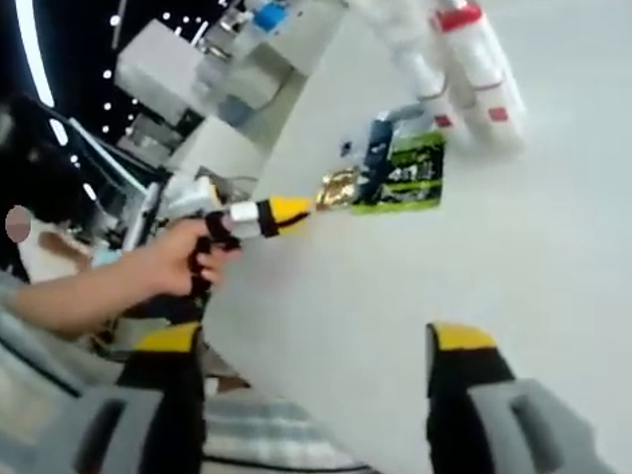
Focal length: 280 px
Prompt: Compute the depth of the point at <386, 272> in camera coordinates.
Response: about 263 mm

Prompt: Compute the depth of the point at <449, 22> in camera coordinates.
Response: about 138 mm

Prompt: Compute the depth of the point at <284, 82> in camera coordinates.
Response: about 3330 mm

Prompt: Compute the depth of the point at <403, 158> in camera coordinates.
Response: about 303 mm

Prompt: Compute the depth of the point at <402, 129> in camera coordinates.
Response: about 326 mm

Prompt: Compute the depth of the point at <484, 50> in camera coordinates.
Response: about 134 mm

